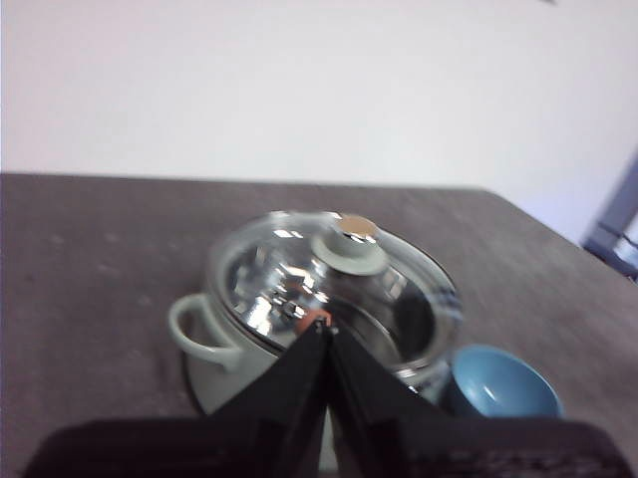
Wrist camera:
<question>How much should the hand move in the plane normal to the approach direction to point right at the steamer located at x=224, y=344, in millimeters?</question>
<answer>Left by 78 mm; down by 126 mm.</answer>
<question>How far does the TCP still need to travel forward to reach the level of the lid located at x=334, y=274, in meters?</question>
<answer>0.245 m.</answer>
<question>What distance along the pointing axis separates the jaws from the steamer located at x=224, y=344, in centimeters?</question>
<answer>18.5 cm.</answer>
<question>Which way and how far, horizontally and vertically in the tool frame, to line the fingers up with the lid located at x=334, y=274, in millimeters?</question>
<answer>Right by 7 mm; down by 95 mm.</answer>
